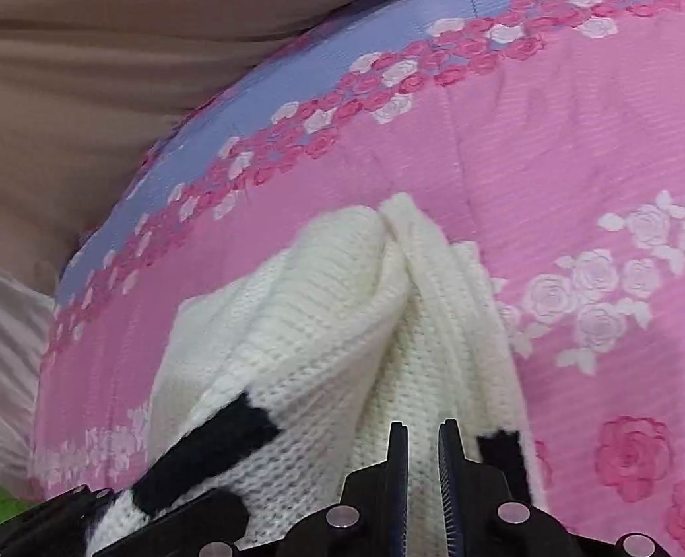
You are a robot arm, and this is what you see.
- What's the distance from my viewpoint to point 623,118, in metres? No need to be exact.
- Seen from the camera, point 623,118 lies at a depth of 0.20 m.
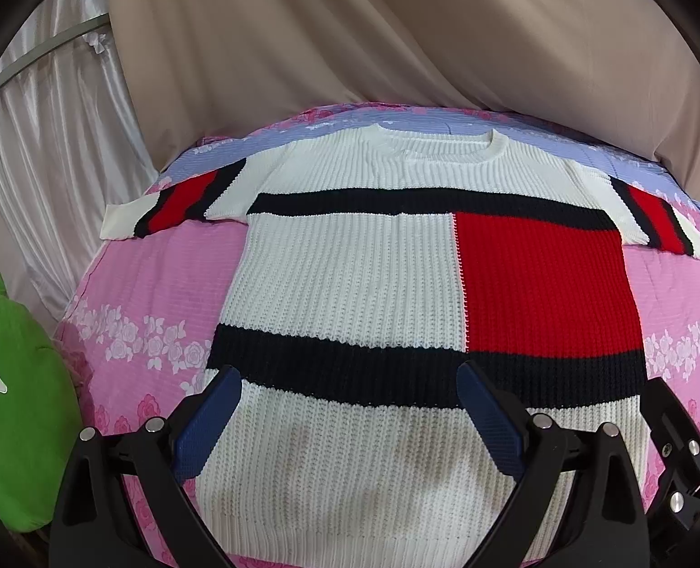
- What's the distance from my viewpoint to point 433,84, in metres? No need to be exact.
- Seen from the camera, point 433,84 lies at a depth of 0.44 m.
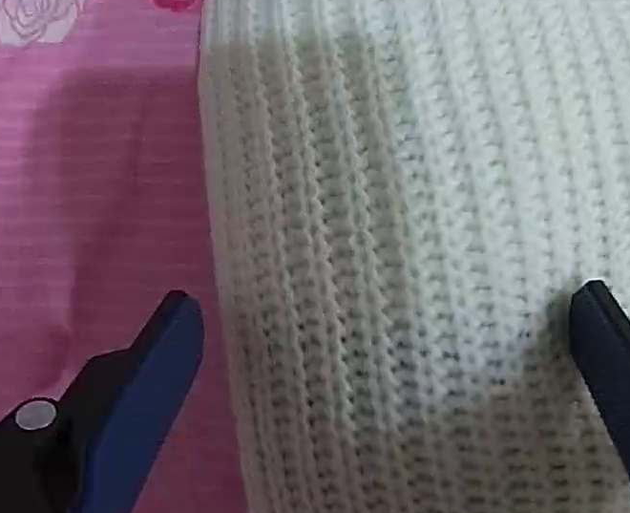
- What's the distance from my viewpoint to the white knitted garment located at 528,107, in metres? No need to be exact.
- Seen from the camera, the white knitted garment located at 528,107 lies at a depth of 0.12 m.
